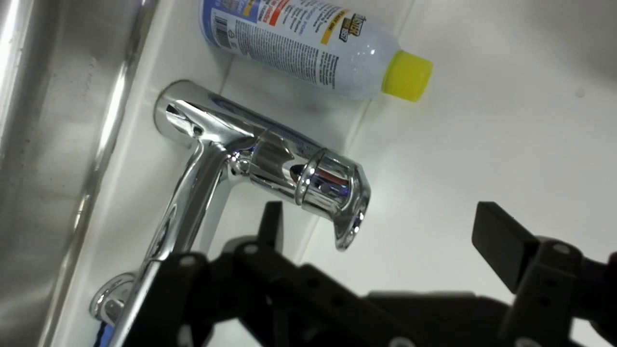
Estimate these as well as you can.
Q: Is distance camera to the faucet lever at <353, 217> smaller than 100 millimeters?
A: no
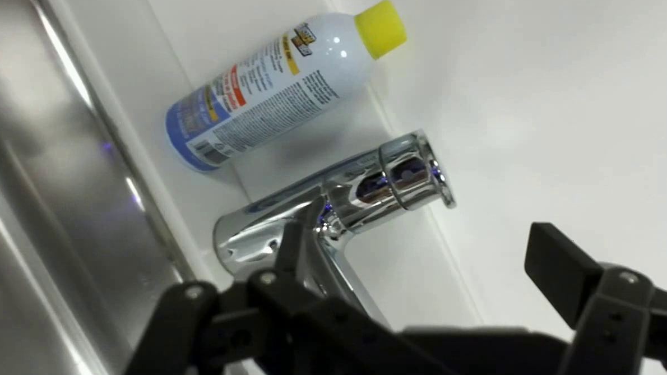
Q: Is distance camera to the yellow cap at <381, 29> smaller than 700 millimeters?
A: yes
